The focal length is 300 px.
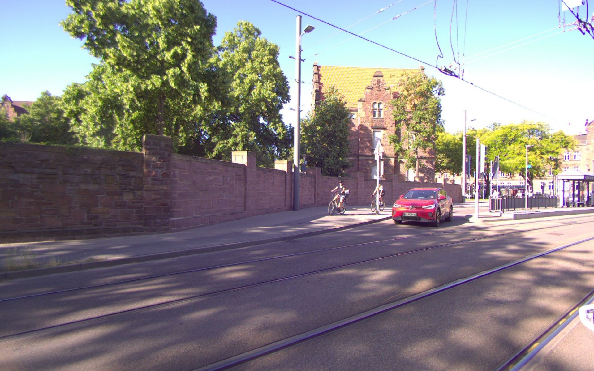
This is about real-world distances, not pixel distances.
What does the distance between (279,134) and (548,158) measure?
45.8 m

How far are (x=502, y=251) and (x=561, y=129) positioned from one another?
5320 cm

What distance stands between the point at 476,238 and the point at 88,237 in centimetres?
1106

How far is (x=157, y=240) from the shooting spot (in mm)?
7682

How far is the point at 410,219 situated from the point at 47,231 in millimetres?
13358

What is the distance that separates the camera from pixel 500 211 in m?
17.4

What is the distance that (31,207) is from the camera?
744 centimetres

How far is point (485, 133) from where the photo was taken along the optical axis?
54.2 meters

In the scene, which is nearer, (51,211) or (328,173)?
(51,211)

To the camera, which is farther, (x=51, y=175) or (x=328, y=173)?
(x=328, y=173)

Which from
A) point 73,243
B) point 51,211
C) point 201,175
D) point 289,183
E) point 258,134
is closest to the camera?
point 73,243

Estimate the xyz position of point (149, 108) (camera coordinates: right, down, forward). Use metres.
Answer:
(-8.73, -4.43, 17.76)

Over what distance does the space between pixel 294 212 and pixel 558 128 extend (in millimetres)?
51682

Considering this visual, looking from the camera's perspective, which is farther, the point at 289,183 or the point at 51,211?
the point at 289,183

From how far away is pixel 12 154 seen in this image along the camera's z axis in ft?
23.8

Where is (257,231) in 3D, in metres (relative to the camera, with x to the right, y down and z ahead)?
(-1.28, 1.29, 9.35)

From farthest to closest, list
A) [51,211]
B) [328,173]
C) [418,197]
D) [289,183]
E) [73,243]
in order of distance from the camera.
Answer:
[328,173] → [289,183] → [418,197] → [51,211] → [73,243]

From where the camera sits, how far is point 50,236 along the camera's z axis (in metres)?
7.58

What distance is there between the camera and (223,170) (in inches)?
457

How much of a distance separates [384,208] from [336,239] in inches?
442

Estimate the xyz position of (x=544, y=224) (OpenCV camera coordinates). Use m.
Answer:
(10.78, 1.57, 13.40)

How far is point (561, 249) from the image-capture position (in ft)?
25.7

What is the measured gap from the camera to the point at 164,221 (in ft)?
29.5
